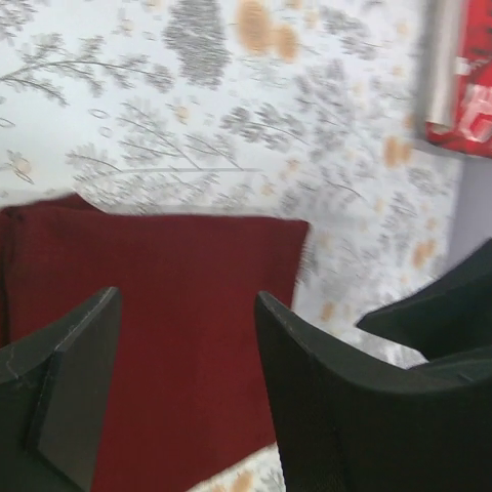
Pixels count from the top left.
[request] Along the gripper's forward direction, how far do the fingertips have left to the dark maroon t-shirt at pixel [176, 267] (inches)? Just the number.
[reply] 3.4
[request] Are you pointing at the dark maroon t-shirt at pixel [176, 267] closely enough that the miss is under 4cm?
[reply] no
